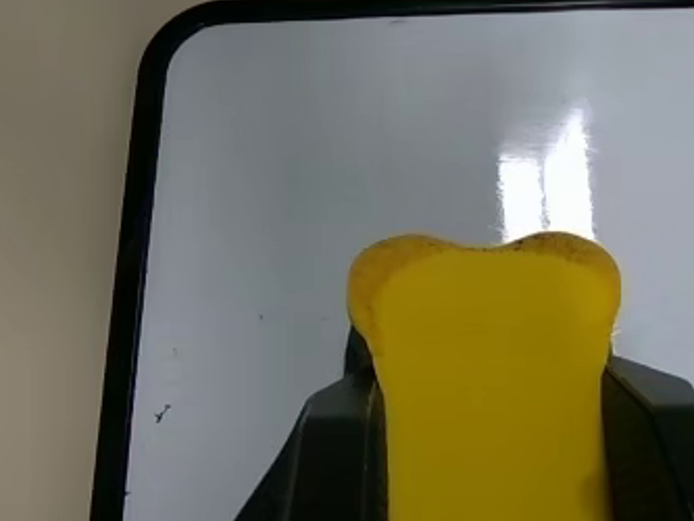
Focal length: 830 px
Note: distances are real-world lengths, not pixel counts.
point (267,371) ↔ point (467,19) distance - 65mm
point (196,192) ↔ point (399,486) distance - 63mm
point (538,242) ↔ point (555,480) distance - 29mm
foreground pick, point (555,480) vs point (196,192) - point (555,480)
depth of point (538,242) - 98mm
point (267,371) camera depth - 117mm
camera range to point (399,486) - 82mm
